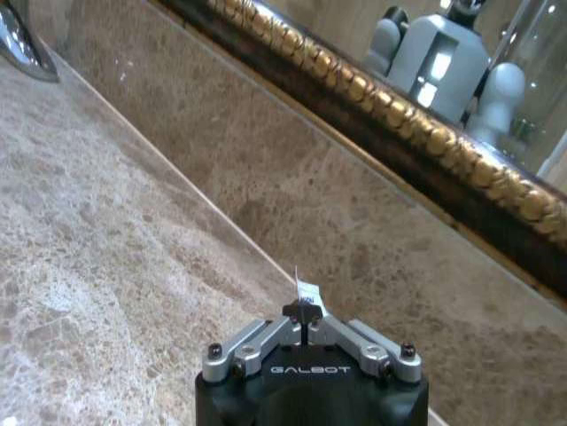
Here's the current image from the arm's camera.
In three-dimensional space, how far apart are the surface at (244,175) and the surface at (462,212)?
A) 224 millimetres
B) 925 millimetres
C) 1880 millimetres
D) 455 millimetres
A) 224 millimetres
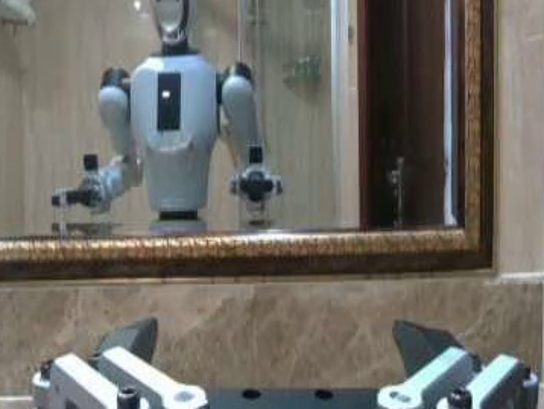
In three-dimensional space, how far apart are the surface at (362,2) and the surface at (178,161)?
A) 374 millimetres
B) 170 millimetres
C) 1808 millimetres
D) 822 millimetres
D) 822 millimetres
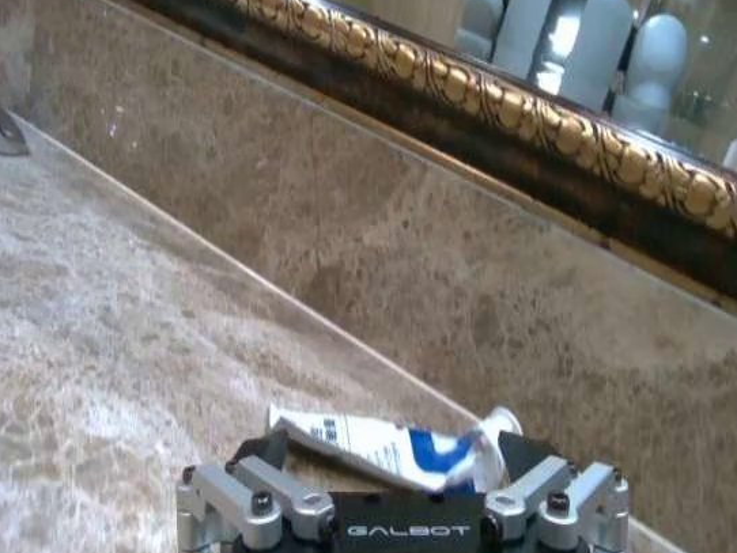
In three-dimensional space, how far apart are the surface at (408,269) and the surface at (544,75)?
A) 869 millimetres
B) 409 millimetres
A) 869 millimetres
